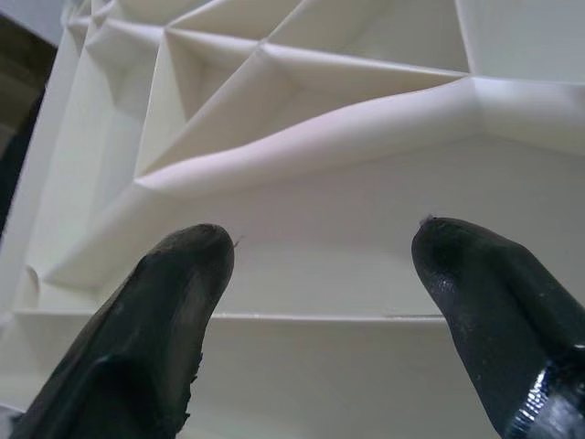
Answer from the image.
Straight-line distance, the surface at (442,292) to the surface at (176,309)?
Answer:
0.060 metres
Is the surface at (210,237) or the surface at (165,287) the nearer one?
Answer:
The surface at (165,287)
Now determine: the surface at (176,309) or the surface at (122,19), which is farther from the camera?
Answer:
The surface at (122,19)
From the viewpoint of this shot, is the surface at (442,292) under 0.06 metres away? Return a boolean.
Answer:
False
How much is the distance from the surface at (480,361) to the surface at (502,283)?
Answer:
0.017 metres
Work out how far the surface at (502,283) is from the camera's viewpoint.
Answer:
0.066 metres
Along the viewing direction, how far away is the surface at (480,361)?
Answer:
0.072 metres
